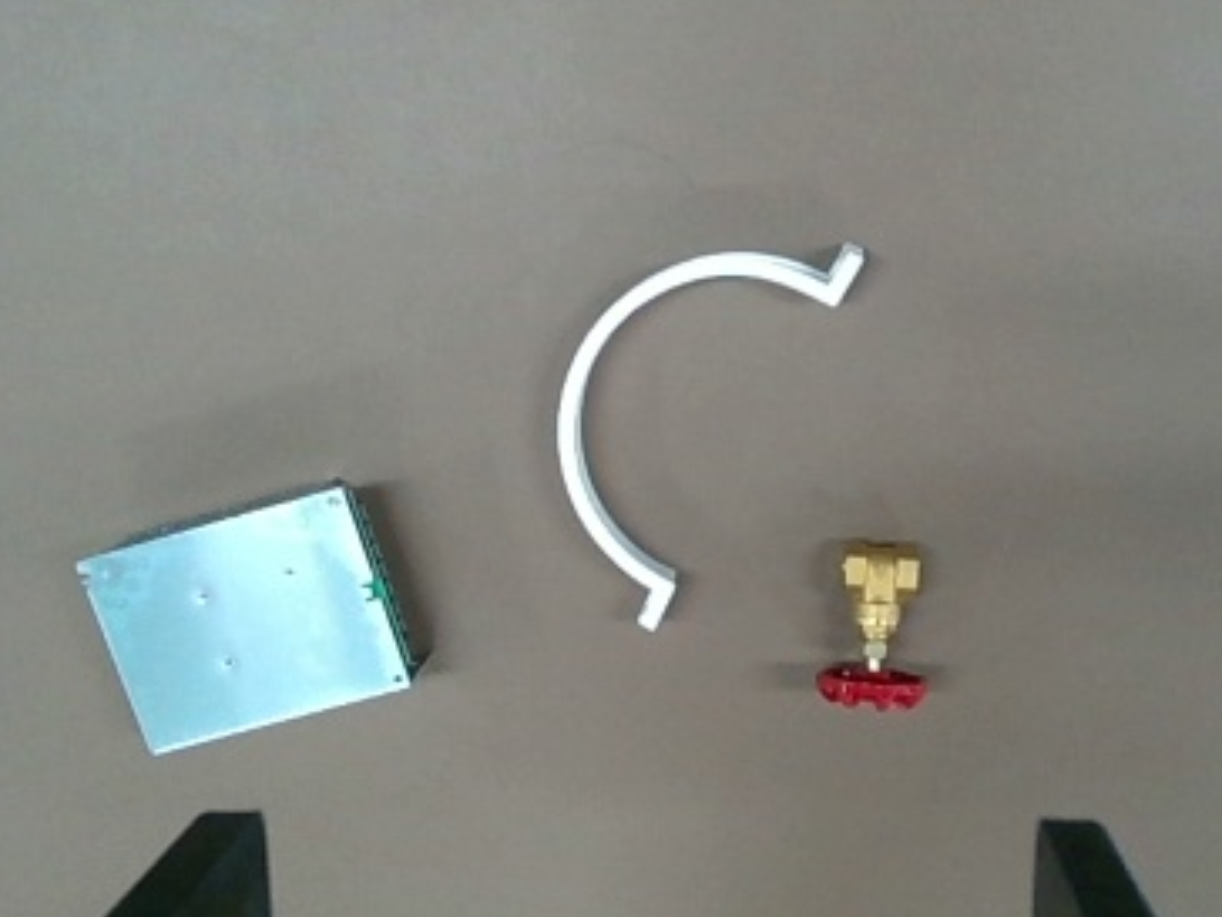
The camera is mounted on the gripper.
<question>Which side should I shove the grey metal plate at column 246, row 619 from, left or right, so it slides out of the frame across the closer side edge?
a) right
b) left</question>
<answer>a) right</answer>
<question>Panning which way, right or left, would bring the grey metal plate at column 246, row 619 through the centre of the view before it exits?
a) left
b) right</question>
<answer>a) left</answer>
